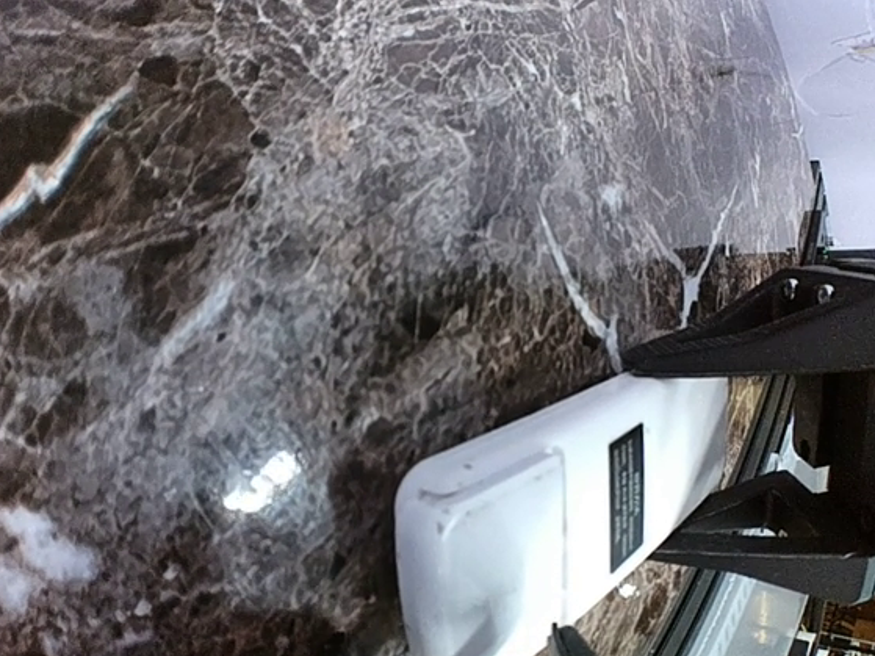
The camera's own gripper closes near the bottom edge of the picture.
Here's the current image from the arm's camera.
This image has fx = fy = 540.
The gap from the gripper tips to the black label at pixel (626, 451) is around 6.3 centimetres.
